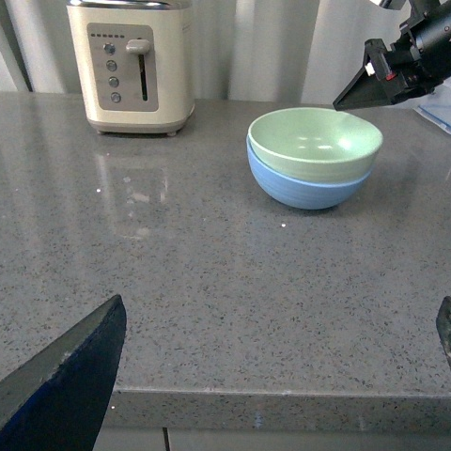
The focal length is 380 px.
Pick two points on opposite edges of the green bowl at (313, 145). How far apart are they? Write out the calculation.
Physical size ~ 13.1 cm
Opposite edges: (249, 138), (378, 151)
Size in the image = sqrt((378 - 249)**2 + (151 - 138)**2) = 130 px
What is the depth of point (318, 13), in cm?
69.7
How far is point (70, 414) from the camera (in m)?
0.074
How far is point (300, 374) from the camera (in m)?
0.232
